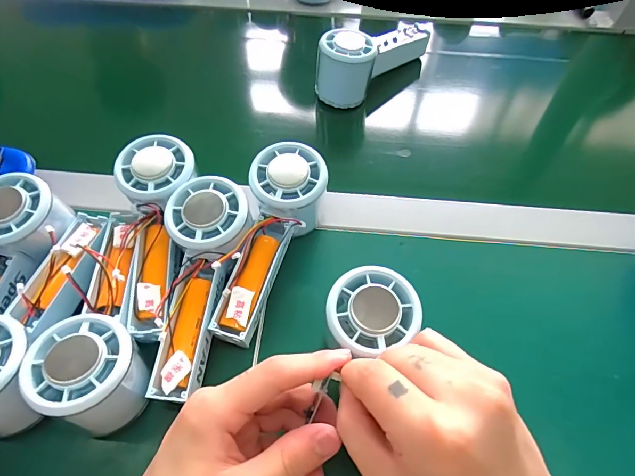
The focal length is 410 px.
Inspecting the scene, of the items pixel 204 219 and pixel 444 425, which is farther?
pixel 204 219

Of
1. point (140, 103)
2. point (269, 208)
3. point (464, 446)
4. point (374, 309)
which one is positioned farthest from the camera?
point (140, 103)

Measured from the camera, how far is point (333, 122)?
46.6cm

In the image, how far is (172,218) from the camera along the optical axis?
286 millimetres

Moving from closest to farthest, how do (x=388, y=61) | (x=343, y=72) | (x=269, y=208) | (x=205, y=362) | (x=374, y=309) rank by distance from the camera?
(x=374, y=309) < (x=205, y=362) < (x=269, y=208) < (x=343, y=72) < (x=388, y=61)

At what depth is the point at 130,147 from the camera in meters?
0.311

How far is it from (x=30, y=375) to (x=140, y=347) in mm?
61

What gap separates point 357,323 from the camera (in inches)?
9.57

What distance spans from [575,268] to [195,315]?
318mm

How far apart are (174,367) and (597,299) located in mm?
330

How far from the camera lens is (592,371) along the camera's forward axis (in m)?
0.317

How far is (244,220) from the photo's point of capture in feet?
0.932

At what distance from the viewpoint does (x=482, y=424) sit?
15.8cm

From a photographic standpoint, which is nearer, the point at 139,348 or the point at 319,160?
the point at 139,348

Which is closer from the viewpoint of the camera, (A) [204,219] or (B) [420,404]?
(B) [420,404]

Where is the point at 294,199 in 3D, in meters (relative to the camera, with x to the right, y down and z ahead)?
(-0.017, -0.028, 0.297)

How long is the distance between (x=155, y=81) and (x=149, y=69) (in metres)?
0.033

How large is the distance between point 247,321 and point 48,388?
116 mm

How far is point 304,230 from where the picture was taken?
0.335 meters

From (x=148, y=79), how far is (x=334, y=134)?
816 mm

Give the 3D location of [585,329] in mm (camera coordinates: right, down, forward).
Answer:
(218, 74, 332)

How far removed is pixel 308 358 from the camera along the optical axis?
0.722 feet

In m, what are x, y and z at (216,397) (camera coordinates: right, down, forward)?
(-0.052, 0.081, 0.207)
